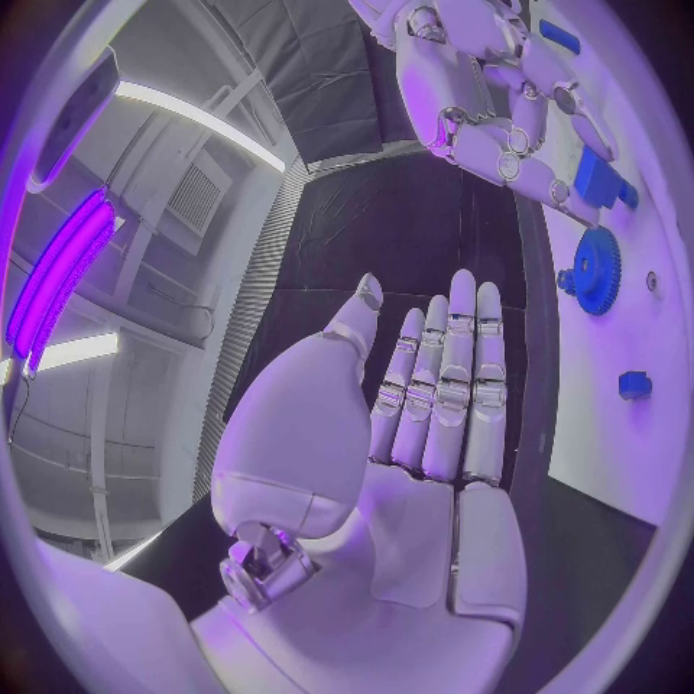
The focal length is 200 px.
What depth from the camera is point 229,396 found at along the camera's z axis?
1278 mm

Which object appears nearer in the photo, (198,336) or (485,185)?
(485,185)

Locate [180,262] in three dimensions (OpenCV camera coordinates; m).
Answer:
(-1.677, -0.679, 1.444)

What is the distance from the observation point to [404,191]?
87.6cm

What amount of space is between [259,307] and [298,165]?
124.3cm

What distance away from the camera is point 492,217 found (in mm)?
618

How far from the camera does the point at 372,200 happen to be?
0.971 meters

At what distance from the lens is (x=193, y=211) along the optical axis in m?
1.435

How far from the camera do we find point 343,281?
3.122 feet

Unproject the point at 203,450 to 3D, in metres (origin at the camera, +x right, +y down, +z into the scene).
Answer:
(-1.244, 0.690, 1.308)

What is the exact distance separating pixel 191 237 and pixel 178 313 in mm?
625

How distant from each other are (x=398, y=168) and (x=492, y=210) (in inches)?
22.60

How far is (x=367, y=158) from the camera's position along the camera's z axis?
3.554 feet

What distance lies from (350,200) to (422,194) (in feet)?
1.459

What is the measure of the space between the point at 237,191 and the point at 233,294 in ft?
3.542

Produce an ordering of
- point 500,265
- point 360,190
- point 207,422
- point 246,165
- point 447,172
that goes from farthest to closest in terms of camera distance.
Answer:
point 246,165 > point 207,422 > point 360,190 > point 447,172 > point 500,265

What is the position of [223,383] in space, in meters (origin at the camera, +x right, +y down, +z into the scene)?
(-1.006, 0.224, 1.364)

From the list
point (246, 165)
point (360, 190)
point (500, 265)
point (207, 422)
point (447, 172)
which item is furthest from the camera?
point (246, 165)

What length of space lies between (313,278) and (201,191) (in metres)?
1.697

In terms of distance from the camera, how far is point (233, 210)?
5.702ft

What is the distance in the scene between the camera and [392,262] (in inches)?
32.61

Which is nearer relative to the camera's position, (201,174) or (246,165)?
(201,174)

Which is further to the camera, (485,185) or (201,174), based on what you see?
(201,174)
